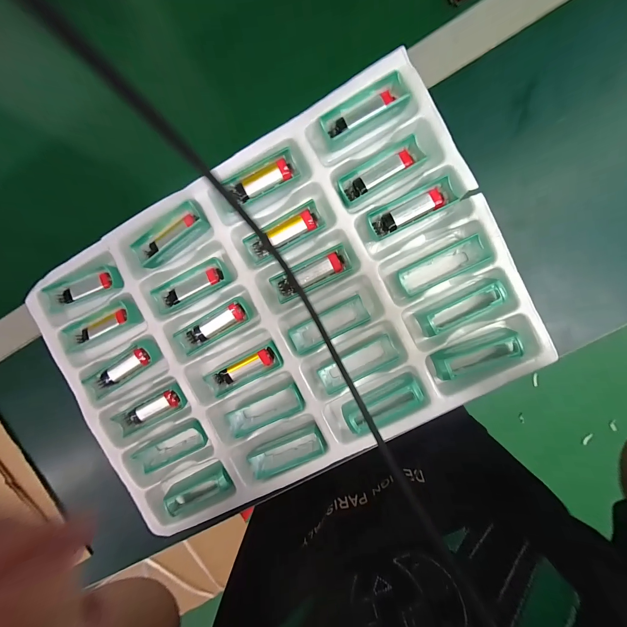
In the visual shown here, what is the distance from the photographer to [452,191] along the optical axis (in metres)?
0.248

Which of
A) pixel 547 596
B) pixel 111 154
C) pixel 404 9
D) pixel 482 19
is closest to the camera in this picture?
pixel 547 596

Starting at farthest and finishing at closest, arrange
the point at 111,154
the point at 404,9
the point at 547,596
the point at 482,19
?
the point at 111,154 > the point at 404,9 > the point at 482,19 > the point at 547,596

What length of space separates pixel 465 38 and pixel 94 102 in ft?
2.640

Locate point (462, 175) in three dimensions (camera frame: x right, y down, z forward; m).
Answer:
(0.134, -0.125, 0.245)

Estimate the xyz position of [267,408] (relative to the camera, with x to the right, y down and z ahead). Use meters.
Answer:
(-0.051, 0.106, 0.302)

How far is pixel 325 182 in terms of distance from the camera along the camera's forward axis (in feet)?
0.843

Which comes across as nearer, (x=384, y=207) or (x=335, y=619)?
(x=335, y=619)

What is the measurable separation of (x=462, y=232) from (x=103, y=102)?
883 millimetres

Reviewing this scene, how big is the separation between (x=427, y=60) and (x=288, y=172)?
176 millimetres

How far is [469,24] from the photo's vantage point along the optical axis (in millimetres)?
257

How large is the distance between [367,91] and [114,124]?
2.526 ft

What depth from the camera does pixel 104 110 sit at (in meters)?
0.668

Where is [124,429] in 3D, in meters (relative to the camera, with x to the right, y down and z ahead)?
(-0.205, 0.126, 0.294)

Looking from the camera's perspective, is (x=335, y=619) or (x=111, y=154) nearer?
(x=335, y=619)

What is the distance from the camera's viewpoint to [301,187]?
264 millimetres

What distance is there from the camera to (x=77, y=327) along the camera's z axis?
294 mm

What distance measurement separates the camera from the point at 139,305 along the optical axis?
0.285 meters

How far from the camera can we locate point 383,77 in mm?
245

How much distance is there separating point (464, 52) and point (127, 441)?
522 mm

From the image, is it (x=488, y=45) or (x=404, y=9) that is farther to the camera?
(x=404, y=9)

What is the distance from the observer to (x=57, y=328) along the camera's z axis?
0.296 meters

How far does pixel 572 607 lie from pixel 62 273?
48.8cm
